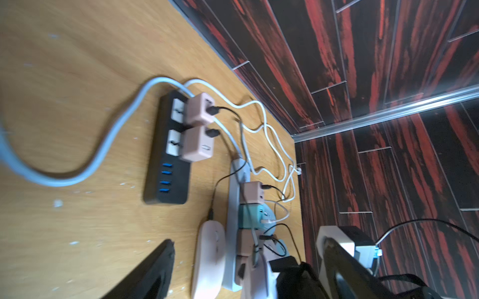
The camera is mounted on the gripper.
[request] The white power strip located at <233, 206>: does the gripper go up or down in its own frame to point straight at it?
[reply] down
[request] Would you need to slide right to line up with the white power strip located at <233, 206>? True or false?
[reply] False
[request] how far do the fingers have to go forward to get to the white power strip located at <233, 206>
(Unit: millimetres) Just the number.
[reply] 189
